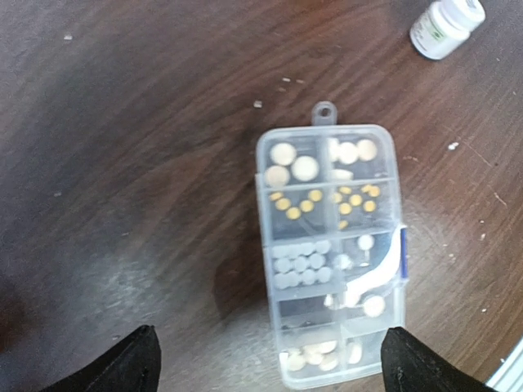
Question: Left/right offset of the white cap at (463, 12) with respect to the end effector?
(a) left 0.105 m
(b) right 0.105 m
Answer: b

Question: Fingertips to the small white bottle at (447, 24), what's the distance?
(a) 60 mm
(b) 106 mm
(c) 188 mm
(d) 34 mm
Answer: c

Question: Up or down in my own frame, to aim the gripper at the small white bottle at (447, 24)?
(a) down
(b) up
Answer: b

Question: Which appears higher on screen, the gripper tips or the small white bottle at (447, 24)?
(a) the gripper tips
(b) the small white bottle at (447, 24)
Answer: b

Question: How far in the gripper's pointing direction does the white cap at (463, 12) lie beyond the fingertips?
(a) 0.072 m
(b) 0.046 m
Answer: a

